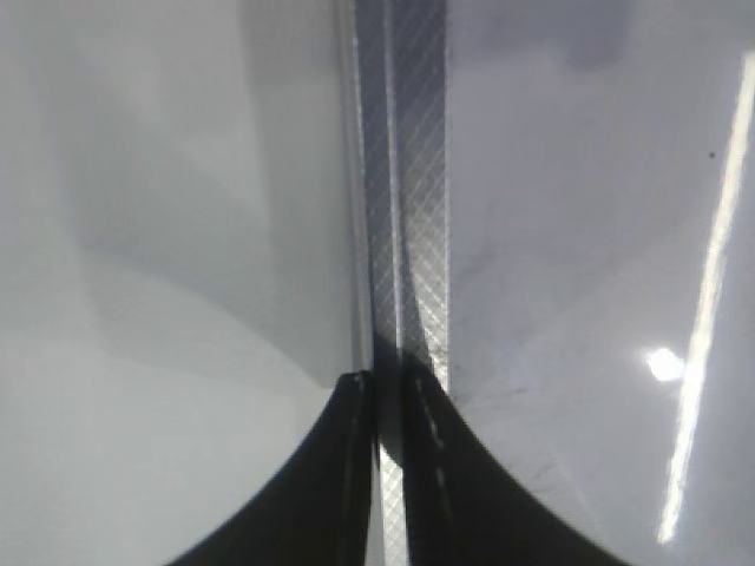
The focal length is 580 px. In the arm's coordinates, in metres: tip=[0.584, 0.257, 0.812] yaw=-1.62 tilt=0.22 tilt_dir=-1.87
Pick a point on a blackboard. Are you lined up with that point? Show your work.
Blackboard: at (578, 236)
Spot straight below the gripper: (379, 391)
Gap right in the image: about 0.039 m
Gap up in the image: about 0.035 m
Image right, in the arm's axes = (cos(yaw), sin(yaw)) = (cos(-1.62), sin(-1.62)) = (-0.049, -0.999)
Image up, in the arm's axes = (-sin(yaw), cos(yaw)) = (0.999, -0.049)
Move = gap right * image right + gap up * image up = 0.039 * (-0.049, -0.999) + 0.035 * (0.999, -0.049) = (0.033, -0.041) m
Target = tip + move = (0.584, 0.257) + (0.033, -0.041) = (0.617, 0.216) m
Distance to move = sqrt(0.033^2 + (-0.041)^2) = 0.053 m
Lined up (within 0.02 m)? 0.053 >= 0.02, so no
